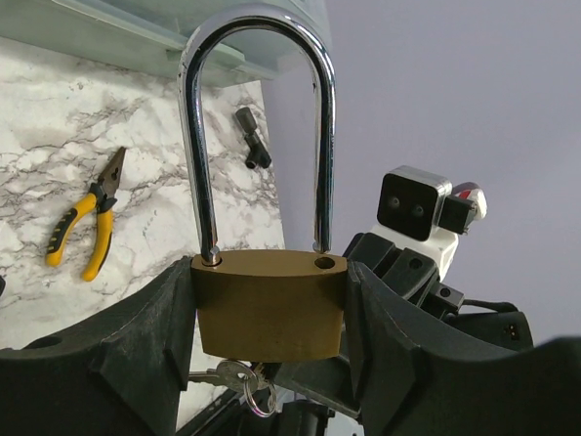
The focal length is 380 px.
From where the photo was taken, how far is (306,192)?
2.728 feet

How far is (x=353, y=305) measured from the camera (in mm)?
119

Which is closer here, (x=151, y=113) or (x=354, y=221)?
(x=151, y=113)

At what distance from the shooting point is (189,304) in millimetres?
125

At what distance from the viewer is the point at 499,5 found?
66.6 centimetres

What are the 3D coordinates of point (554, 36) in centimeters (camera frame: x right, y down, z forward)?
(44.1, -30.3, 63.6)

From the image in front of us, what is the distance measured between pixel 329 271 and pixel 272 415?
1.683ft

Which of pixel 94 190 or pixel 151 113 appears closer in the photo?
pixel 94 190

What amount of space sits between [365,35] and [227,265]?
2.469 feet

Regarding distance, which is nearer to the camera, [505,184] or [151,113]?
[151,113]

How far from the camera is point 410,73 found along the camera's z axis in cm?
73.2

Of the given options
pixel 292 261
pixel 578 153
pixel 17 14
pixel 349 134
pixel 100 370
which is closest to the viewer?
pixel 100 370

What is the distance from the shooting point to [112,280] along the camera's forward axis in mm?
417

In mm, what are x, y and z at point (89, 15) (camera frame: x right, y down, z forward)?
(-158, -159, 299)

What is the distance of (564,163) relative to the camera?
64.2cm

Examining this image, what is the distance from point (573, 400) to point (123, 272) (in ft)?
1.494

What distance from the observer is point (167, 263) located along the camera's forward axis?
1.635ft

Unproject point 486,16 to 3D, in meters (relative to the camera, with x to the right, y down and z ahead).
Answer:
(0.348, -0.357, 0.675)

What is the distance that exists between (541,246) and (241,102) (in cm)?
60.7

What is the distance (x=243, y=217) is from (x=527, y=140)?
51.6 centimetres

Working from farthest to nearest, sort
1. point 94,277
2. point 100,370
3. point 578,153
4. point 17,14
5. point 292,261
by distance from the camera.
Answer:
point 578,153 > point 94,277 > point 17,14 > point 292,261 > point 100,370

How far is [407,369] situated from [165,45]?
412 millimetres

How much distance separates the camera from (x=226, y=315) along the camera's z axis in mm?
136
